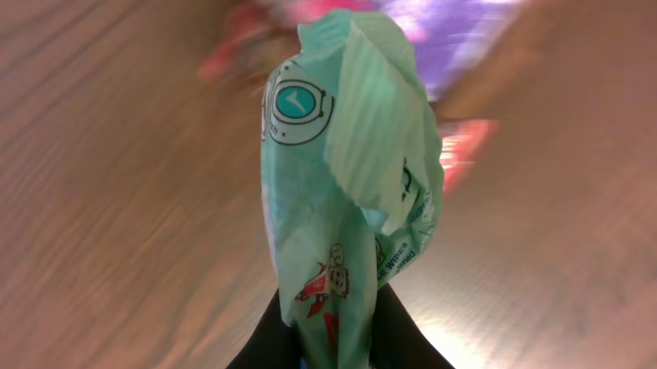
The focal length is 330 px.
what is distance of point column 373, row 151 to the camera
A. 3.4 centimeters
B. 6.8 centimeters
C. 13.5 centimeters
B.

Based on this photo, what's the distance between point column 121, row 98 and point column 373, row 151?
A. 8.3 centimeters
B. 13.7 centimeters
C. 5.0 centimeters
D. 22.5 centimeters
D.

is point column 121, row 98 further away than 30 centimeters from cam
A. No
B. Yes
A.

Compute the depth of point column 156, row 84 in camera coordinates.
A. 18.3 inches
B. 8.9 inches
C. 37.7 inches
B.

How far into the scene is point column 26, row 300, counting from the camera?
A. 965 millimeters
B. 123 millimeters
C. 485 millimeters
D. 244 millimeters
D.

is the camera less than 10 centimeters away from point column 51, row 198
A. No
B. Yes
A.

